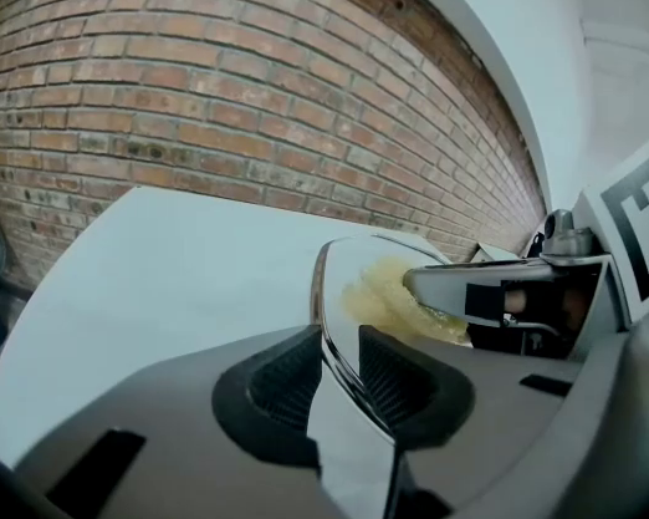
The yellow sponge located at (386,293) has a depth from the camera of 15.2 centimeters.
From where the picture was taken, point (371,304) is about 16.3 centimeters away.
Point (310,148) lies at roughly 42.6 centimeters from the camera.
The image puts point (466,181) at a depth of 66.3 centimeters.
